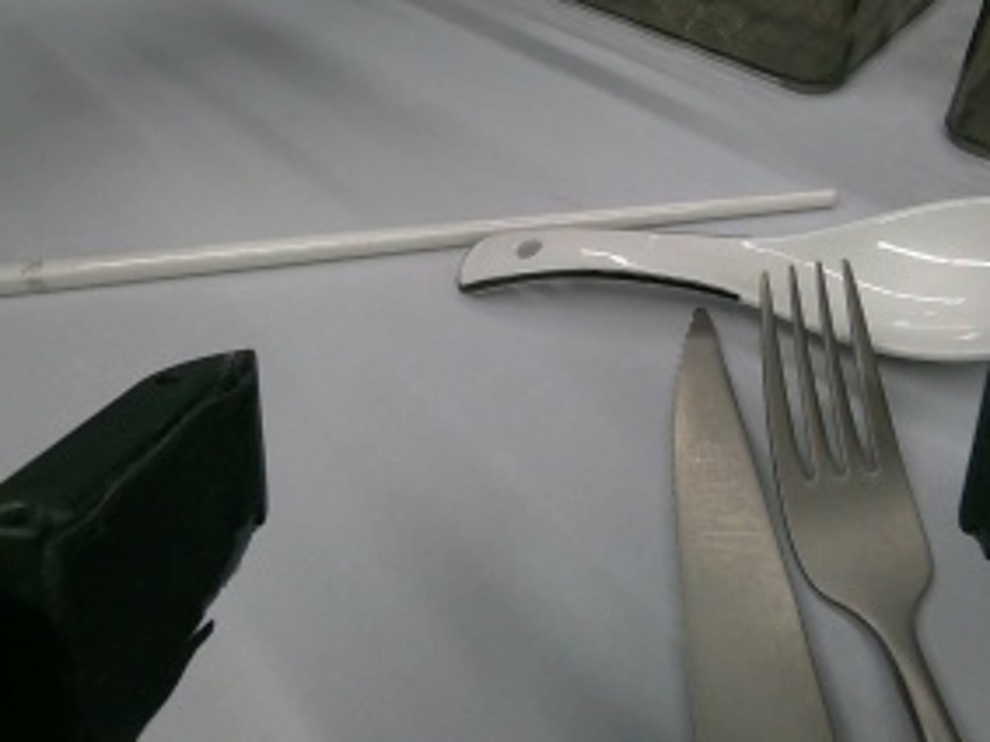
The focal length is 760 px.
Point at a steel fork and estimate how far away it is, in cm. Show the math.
Location: (851, 516)
Opposite edges: (790, 525), (911, 492)
Apparent span = √((911 - 790)² + (525 - 492)²) = 125 px
Actual span ≈ 2.3 cm
Depth = focal length × actual span / apparent span = 760 × 2.3 / 125 = 14.0 cm
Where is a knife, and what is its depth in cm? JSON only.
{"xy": [750, 659], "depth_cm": 12.5}
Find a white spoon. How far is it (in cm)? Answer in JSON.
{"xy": [984, 271], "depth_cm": 15.5}
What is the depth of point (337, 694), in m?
0.134
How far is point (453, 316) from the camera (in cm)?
18.3
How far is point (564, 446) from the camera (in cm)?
15.7
